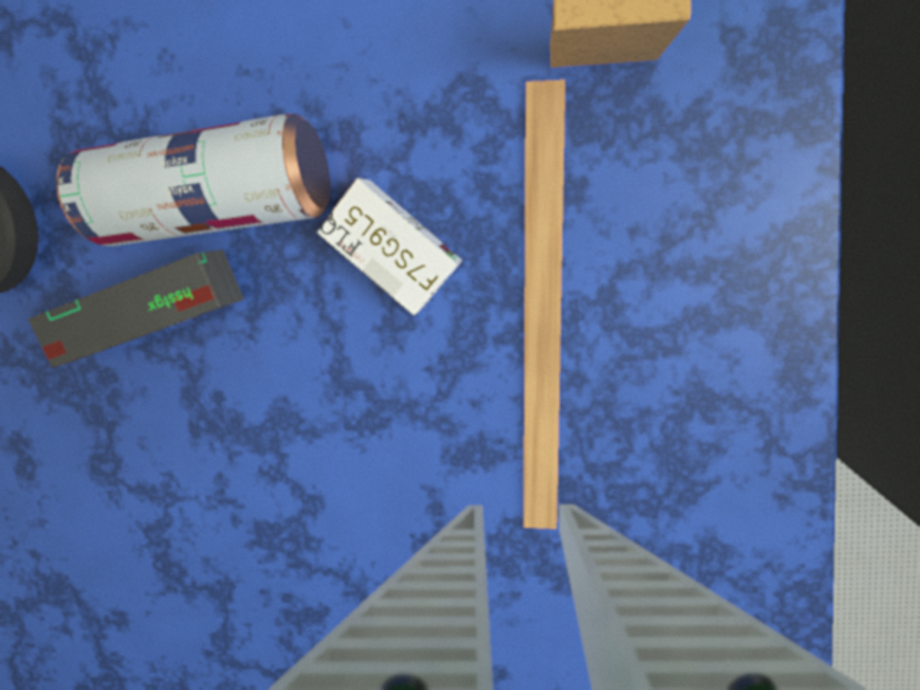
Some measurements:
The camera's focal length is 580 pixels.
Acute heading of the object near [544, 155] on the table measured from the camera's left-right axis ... 89 deg
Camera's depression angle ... 75 deg
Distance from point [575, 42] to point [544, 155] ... 2.5 inches
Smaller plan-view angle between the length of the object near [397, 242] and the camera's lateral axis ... 40 deg
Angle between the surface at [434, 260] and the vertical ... 89 deg
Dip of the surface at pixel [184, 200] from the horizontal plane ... 23 deg
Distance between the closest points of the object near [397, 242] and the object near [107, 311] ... 2.7 inches
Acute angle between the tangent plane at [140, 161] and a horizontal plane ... 27 deg
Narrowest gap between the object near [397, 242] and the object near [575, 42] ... 4.2 inches
